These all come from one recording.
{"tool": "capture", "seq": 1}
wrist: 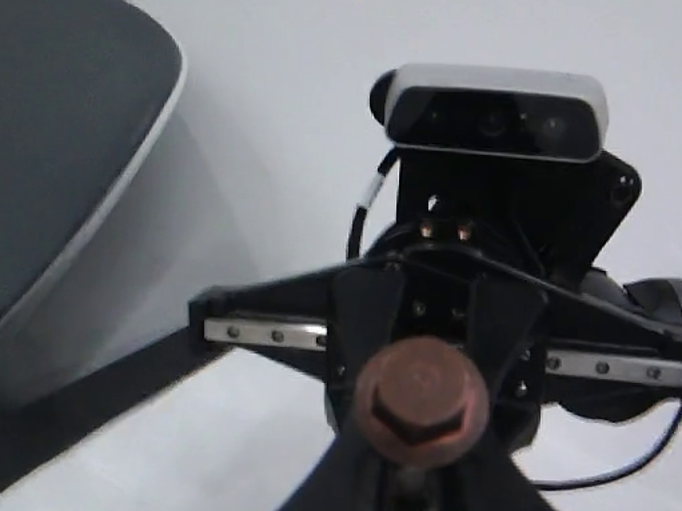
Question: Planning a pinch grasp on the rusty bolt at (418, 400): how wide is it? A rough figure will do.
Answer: 2 centimetres

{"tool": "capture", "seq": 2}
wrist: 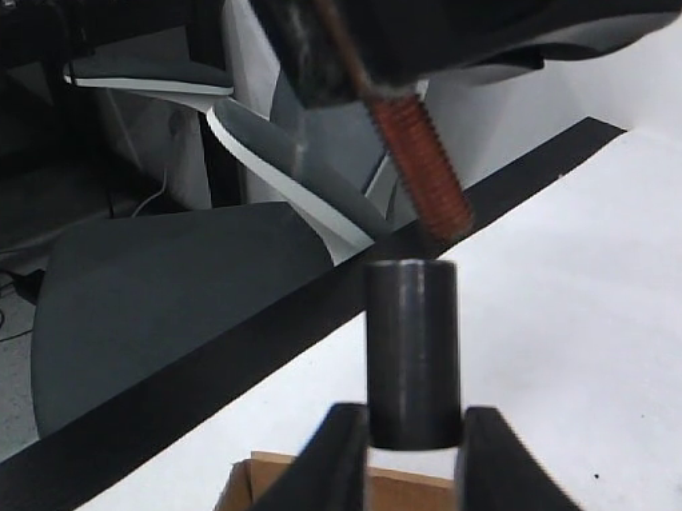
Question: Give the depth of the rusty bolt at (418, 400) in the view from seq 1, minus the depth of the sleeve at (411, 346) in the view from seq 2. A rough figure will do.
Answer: -3 centimetres

